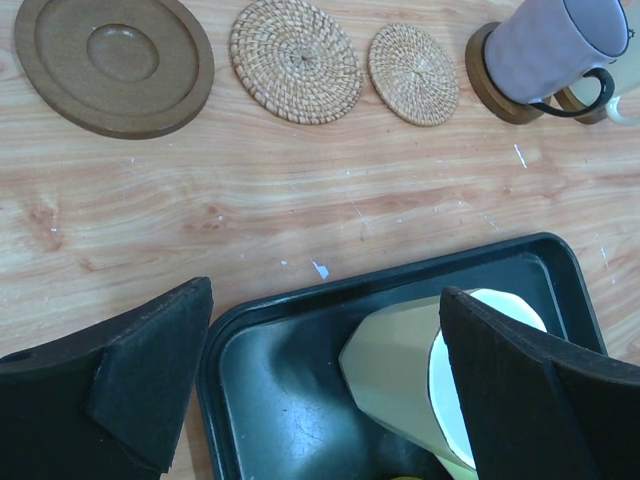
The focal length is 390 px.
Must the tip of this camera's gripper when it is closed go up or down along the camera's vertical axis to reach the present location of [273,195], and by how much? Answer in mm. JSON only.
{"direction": "up", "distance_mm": 52}

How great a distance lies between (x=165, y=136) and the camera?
0.250 meters

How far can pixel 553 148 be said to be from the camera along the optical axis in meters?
0.414

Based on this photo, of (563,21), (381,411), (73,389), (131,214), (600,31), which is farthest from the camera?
(600,31)

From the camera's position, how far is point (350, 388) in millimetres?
240

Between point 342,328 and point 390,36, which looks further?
point 390,36

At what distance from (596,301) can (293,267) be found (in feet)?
1.069

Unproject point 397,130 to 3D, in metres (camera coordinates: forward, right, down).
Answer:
(0.330, 0.060, -0.096)

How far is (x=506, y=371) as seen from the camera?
0.093 meters

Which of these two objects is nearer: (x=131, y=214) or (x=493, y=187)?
(x=131, y=214)

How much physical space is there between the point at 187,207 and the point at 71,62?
0.107 m

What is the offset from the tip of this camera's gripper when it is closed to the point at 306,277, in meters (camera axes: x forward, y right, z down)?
(0.121, -0.013, 0.005)

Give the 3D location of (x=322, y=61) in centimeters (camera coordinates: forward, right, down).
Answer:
(30.6, -0.3, -14.3)

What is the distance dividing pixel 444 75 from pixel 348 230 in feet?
0.612

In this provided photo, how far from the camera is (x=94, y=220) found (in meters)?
0.223

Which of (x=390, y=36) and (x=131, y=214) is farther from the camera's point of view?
(x=390, y=36)

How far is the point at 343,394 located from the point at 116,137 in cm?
21.9

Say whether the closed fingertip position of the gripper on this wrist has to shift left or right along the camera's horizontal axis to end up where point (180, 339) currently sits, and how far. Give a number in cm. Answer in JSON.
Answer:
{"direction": "left", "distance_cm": 4.4}

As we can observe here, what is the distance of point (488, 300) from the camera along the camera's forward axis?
0.610 ft

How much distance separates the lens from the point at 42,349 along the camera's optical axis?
8.0 cm

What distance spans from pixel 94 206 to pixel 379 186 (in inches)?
7.80

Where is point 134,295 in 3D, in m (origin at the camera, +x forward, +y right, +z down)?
(0.224, -0.111, 0.030)

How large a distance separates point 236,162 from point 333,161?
0.074m

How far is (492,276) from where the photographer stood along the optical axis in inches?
13.40

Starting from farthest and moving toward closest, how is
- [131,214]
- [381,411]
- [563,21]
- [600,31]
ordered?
[600,31]
[563,21]
[131,214]
[381,411]

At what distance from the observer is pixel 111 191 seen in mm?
230

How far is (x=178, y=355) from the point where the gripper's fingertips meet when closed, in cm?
5.6
